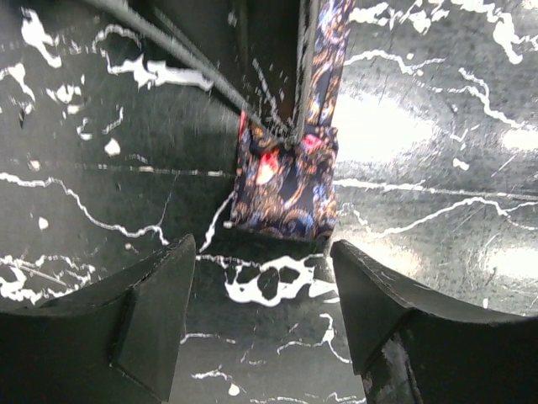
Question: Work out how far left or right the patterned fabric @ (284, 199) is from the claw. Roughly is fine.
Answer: Around 8 millimetres to the right.

